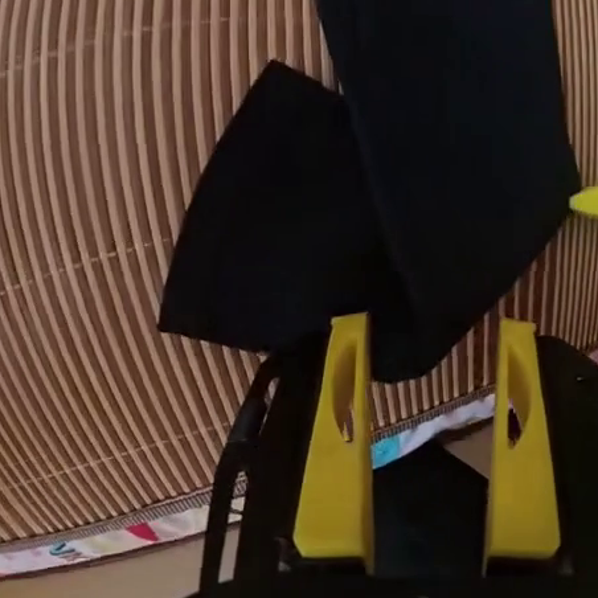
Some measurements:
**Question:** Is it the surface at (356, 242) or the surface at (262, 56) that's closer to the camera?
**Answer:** the surface at (262, 56)

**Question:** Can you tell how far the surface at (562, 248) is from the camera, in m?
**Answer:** 0.221 metres

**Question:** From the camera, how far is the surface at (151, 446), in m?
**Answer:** 0.199 metres

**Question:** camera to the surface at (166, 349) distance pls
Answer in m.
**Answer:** 0.187 metres

